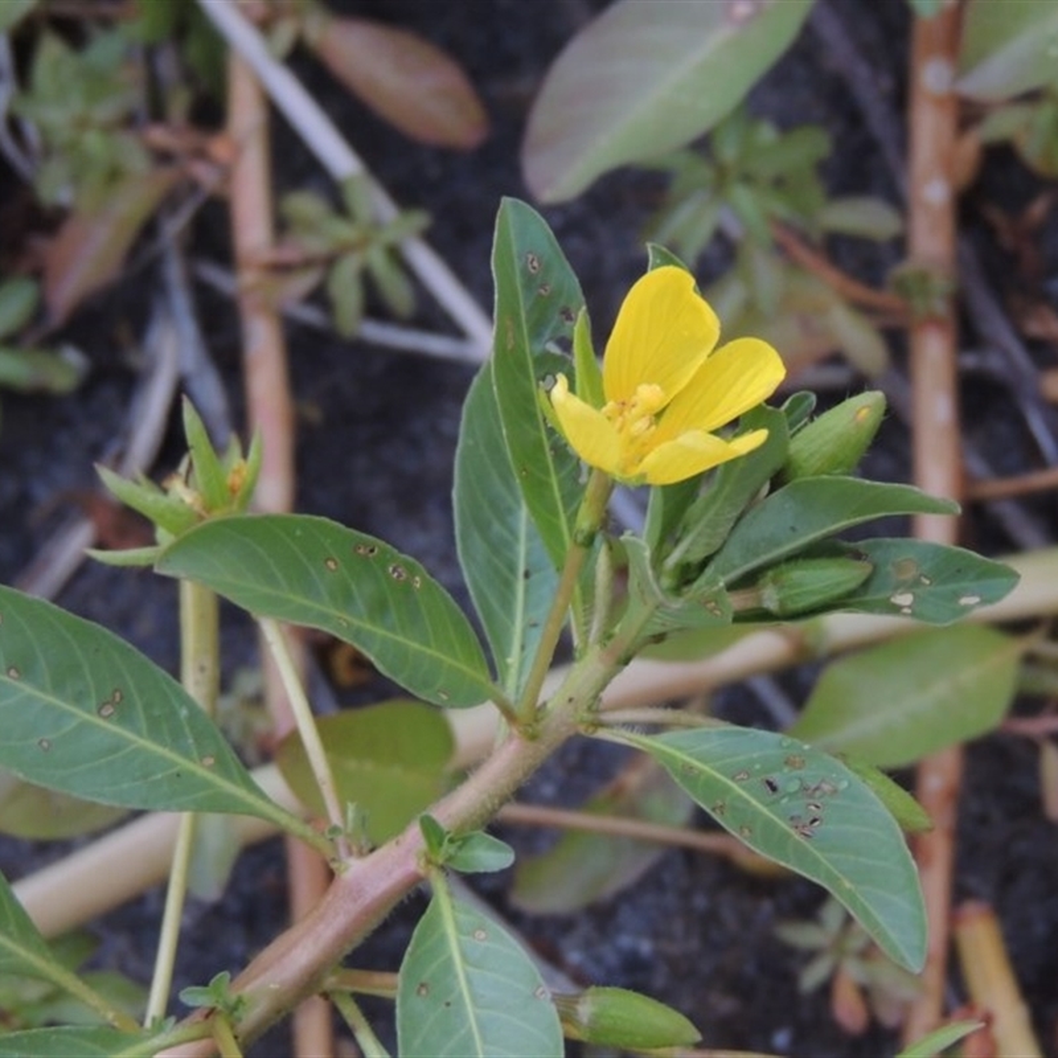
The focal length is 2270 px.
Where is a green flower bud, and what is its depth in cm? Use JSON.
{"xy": [623, 1020], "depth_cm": 33.1}
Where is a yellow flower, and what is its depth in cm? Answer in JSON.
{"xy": [667, 388], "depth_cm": 30.9}
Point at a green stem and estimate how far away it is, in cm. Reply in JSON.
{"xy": [204, 692], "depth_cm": 37.4}
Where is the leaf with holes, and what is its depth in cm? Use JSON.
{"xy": [527, 365], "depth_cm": 32.3}
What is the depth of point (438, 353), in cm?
55.1
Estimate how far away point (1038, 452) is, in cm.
54.6
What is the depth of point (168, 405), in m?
0.548
